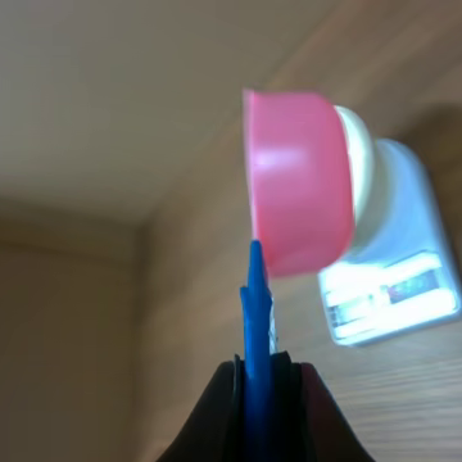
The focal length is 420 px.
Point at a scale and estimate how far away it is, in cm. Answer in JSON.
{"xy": [390, 288], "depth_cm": 42.0}
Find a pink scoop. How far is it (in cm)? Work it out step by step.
Pixel: (295, 139)
Edges: (289, 93), (309, 272)
Apparent size = √((309 - 289)² + (272 - 93)²) = 180 px
True size ≈ 6.2 cm
Depth = focal length × true size / apparent size = 420 × 6.2 / 180 = 14.5 cm
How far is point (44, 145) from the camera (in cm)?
82.6
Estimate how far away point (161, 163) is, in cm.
92.2
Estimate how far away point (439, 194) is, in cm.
41.9
